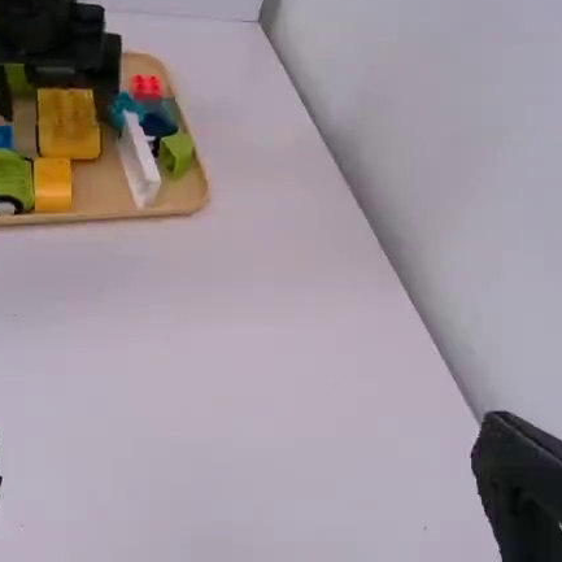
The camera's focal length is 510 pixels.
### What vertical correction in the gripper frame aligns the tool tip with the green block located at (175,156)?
Down 5.6 centimeters.

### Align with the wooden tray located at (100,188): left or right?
Left.

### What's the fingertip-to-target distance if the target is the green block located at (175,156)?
Roughly 42.5 centimeters.

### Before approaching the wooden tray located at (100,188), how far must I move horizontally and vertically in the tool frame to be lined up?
Left 12.9 centimeters; down 8.0 centimeters.

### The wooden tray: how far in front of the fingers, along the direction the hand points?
Roughly 39.2 centimeters.

